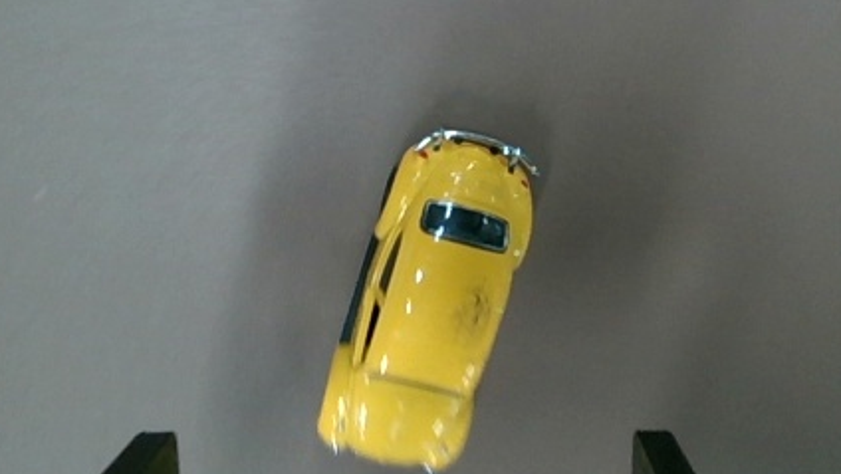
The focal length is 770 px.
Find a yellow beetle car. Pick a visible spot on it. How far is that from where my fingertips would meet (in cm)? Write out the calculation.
Where the fingertips would meet: pixel (408, 446), depth: about 16.4 cm
Yellow beetle car: pixel (447, 246), depth: about 21.5 cm
Forward = object depth - fingertip depth = 21.5 - 16.4 = 5.1 cm
Right of the fingertips: about 0.8 cm
Down from the fingertips: about -3.7 cm
Distance = sqrt(forward^2 + right^2 + down^2) = sqrt(5.1^2 + 0.8^2 + (-3.7)^2) = 6.4 cm
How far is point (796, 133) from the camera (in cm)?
26.0
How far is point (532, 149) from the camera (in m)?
0.249
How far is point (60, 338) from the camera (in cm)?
24.0
